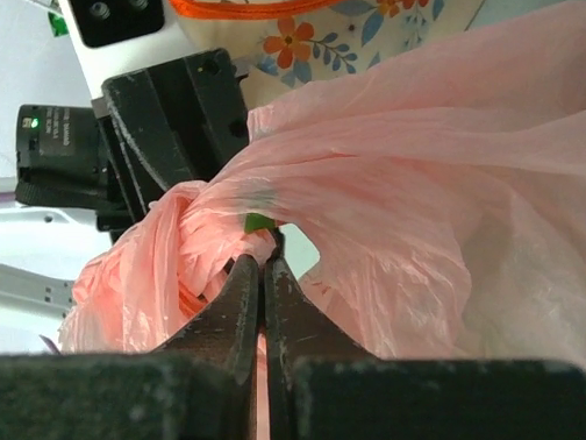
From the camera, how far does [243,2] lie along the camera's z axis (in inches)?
14.58

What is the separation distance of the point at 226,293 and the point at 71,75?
2.742ft

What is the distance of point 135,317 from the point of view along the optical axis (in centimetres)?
16.6

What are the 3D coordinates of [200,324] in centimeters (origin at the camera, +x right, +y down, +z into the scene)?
(-1.7, 1.9, 8.9)

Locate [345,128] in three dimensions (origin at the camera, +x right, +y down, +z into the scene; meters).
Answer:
(0.018, -0.031, 0.169)

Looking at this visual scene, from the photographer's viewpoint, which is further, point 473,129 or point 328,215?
point 473,129

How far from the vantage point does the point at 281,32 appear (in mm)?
387

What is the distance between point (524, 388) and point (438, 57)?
193 mm

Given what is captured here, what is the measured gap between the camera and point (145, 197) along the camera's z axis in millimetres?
235

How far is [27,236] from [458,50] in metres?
0.31

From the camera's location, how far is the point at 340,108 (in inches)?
6.94

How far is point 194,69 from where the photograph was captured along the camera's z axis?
0.24 m

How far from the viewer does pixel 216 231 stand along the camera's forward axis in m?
0.15

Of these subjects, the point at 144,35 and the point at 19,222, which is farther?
the point at 19,222

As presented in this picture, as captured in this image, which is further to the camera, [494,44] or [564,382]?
[494,44]

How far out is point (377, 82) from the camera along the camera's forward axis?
18.7cm

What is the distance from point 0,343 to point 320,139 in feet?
3.01
